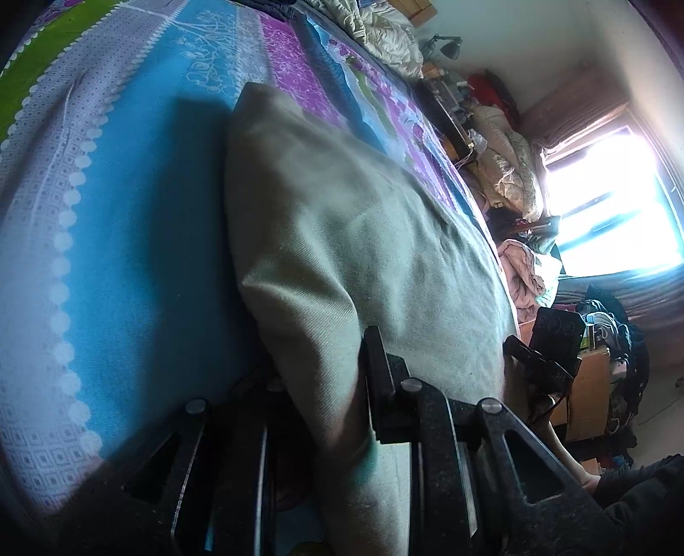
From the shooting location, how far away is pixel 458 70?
1.511 metres

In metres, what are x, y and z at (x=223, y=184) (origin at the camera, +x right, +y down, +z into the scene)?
(-0.058, -0.045, 0.117)

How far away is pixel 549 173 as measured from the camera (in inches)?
53.98

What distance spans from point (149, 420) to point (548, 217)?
2.025 m

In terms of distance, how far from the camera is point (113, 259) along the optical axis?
0.220 ft

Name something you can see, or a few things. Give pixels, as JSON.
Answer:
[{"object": "bright window", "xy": [616, 205]}, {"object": "desk lamp", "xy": [449, 47]}]

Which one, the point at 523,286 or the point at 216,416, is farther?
the point at 523,286

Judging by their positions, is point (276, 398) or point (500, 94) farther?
point (500, 94)

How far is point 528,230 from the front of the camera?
4.577ft

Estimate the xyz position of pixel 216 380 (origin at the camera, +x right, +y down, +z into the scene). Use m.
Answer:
(-0.046, 0.039, 0.086)

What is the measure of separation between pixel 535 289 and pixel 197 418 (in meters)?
1.507

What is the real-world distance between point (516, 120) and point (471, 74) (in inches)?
21.37

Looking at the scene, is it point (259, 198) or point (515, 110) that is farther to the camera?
point (515, 110)

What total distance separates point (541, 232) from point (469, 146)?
0.744m

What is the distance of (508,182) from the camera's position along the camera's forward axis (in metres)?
1.387

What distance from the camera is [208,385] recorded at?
0.083 m

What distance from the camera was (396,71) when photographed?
3.832 ft

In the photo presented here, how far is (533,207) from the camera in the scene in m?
1.332
